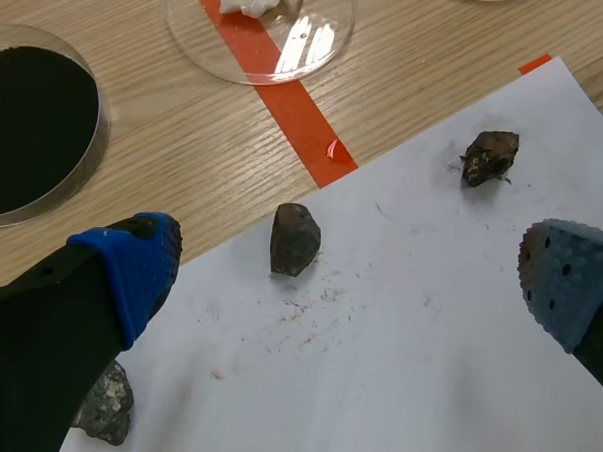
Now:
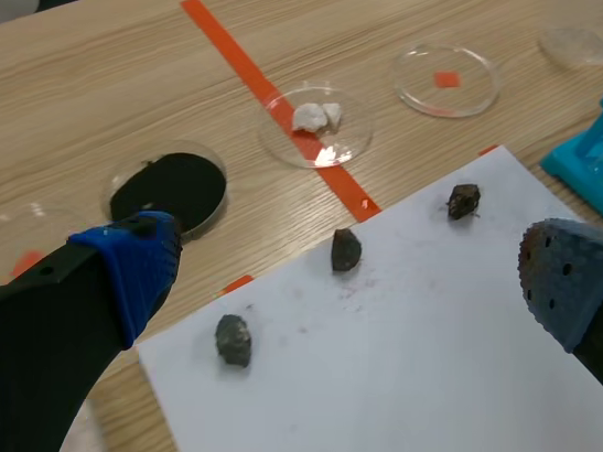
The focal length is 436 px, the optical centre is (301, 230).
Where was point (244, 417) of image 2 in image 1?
out of view
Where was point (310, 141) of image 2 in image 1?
[249, 35]
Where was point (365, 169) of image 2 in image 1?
[337, 89]
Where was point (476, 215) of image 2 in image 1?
[506, 180]
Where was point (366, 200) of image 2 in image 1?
[334, 146]
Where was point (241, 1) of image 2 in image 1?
out of view
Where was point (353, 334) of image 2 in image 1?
[297, 382]
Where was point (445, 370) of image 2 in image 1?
[434, 442]
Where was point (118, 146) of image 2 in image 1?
out of view
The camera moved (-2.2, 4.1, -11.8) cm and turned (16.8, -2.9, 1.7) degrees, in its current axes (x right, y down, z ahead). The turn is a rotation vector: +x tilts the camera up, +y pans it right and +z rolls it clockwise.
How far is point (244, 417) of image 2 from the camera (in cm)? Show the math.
In image 1: out of view, so can't triangulate
Estimated depth ≈ 23.4 cm
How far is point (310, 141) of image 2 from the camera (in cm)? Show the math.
In image 1: (249, 35)
Lens distortion: small
Corrected for the turn = (249, 35) rotated by (-16.8, 2.9, -1.7) degrees = (271, 176)
Shift in x = 271 − 310 = -39 px
Pixels from centre = 271 − 301 = -30 px
Depth = (focal length × move right − pixels from centre × move ahead) ÷ shift = (436 × (-2.2) − (-30) × (-11.8)) ÷ (-39) = (-959.2 − 354) ÷ (-39) = -1313.2 ÷ (-39) = 33.7 cm
